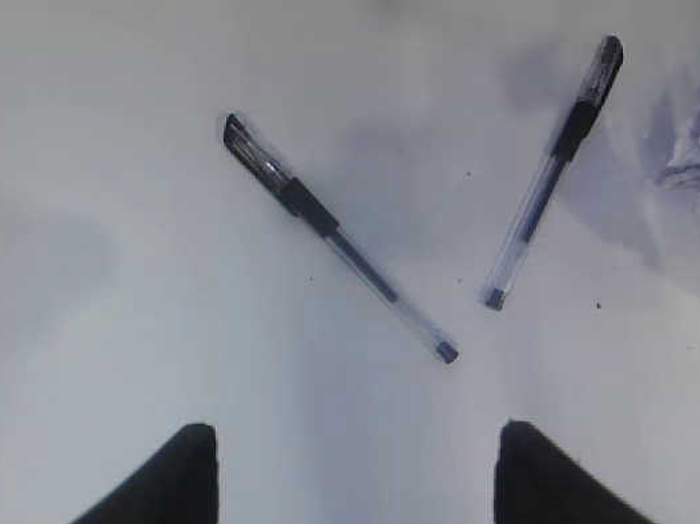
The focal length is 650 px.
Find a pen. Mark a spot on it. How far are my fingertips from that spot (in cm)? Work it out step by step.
Where the fingertips would meet: pixel (358, 469), depth ≈ 12.0 cm
Pen: pixel (249, 146), depth ≈ 29.6 cm
Ahead = object depth - fingertip depth = 29.6 - 12.0 = 17.6 cm
Right of the fingertips ≈ -4.6 cm
Down from the fingertips ≈ -10.0 cm
Distance = sqrt(ahead^2 + right^2 + down^2) = sqrt(17.6^2 + (-4.6)^2 + (-10.0)^2) = 20.8 cm
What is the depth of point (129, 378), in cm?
28.7
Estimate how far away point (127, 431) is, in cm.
28.6
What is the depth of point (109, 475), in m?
0.285
